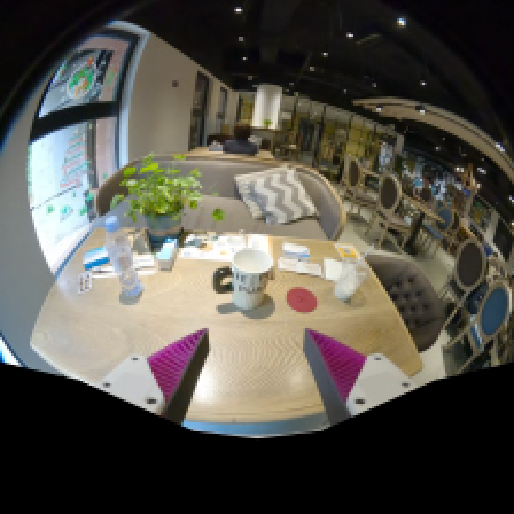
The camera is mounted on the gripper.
In a photo editor, should I drag the potted plant right or left to bring it horizontally closer to the white mug? Right
In a pixel editor, which arrow, left or right, would you hold to drag a marker placed on the white mug over to the potted plant? Left
Suppose the photo is turned upside down. Does the white mug end up nearer the top than the potted plant? Yes
